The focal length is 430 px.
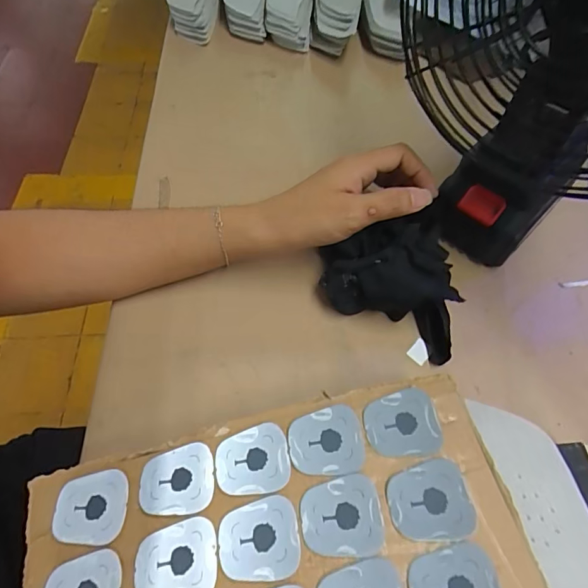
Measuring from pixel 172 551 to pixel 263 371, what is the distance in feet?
0.41

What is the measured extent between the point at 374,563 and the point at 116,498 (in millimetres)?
134

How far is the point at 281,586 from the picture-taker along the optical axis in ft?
0.66

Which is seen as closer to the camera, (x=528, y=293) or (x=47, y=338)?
(x=528, y=293)

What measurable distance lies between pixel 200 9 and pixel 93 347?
916 mm

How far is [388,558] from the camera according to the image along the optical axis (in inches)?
7.96

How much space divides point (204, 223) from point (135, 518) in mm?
183

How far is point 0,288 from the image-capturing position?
0.29 metres

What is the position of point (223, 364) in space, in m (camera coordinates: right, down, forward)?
(-0.051, 0.050, 0.309)

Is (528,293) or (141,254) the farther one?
(528,293)

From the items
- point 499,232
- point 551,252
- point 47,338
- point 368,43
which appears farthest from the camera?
point 47,338

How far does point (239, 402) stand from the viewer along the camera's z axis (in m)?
0.30

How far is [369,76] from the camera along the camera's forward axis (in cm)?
48.7

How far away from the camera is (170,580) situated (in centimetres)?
20.6

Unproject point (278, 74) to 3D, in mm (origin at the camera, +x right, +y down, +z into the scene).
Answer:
(-19, -259, 487)

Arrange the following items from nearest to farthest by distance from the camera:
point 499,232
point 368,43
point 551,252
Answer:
point 499,232 < point 551,252 < point 368,43

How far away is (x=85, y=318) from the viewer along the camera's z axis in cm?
112.1

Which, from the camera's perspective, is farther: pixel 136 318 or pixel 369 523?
pixel 136 318

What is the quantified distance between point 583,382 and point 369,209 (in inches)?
7.90

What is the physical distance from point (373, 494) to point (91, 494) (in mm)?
148

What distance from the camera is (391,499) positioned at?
21.4cm

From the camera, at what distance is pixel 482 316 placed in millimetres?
333

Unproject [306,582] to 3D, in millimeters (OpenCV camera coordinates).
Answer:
(6, 131, 201)
